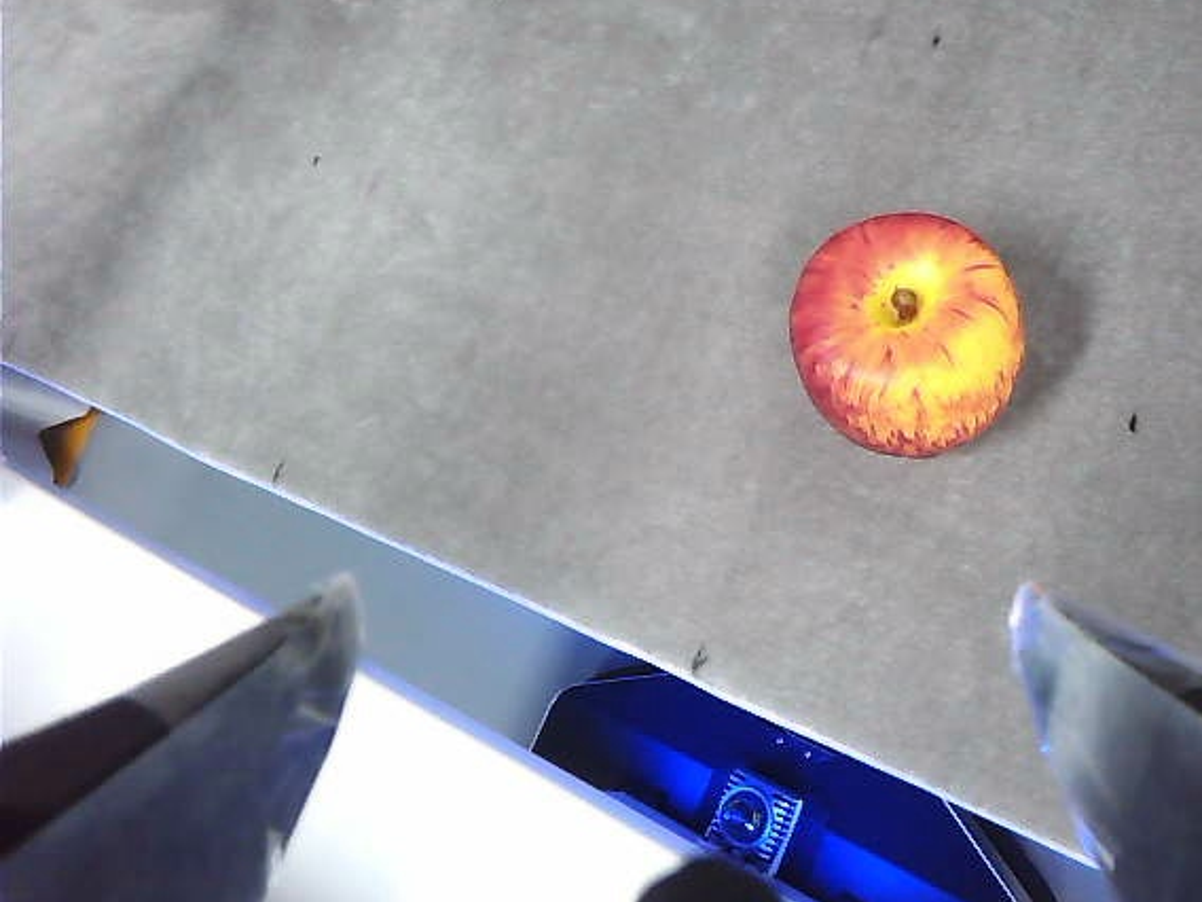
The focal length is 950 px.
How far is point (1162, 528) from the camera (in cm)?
29.4
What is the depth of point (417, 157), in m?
0.453
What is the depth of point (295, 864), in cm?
37.3
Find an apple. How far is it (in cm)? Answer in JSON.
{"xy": [904, 308], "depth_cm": 28.0}
